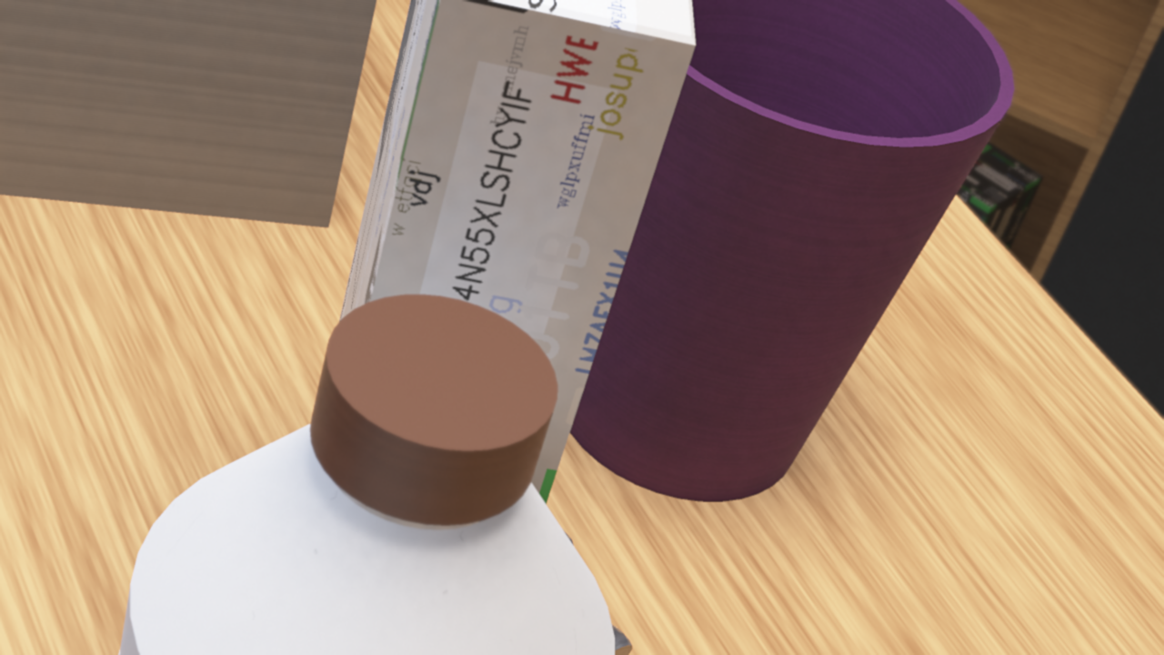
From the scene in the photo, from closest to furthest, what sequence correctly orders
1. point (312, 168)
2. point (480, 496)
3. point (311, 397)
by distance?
point (480, 496) < point (311, 397) < point (312, 168)

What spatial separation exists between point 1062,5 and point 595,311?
138.4 centimetres

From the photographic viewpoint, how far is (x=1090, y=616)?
48.6 centimetres

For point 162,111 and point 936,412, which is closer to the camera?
point 162,111

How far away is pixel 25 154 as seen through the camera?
501mm

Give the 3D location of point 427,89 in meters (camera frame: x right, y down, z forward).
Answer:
(-0.022, -0.033, 0.288)

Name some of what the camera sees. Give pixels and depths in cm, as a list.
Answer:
- cup [781,229]: 42.2 cm

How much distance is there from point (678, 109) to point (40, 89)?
0.545 feet

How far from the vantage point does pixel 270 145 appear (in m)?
0.51

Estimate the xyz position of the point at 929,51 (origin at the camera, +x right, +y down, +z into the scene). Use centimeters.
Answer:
(7.9, -6.2, 46.8)

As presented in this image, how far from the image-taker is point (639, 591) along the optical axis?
0.46 metres

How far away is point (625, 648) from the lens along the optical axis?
16.82 inches

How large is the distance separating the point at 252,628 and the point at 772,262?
190 millimetres

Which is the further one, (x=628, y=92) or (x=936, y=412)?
(x=936, y=412)

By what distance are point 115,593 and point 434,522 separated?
0.18m

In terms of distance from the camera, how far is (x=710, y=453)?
471 mm

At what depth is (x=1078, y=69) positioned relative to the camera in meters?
1.54

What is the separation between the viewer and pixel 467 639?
266 millimetres
